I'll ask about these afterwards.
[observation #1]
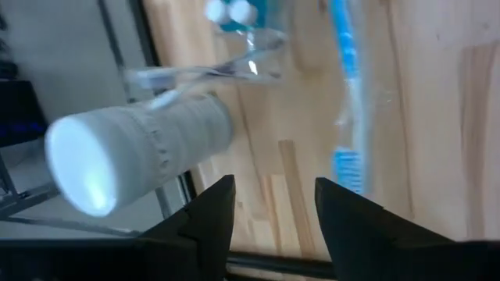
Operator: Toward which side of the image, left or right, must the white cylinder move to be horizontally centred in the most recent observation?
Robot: right
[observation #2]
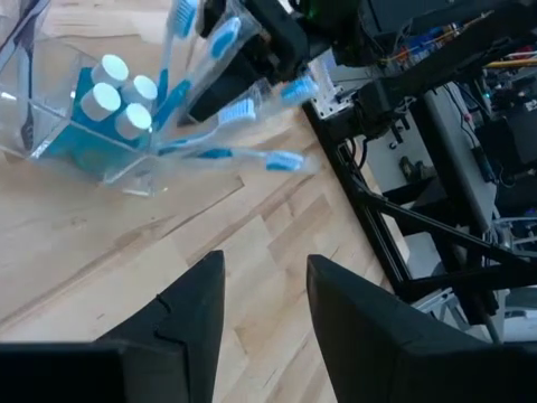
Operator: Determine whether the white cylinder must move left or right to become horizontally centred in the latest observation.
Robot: right
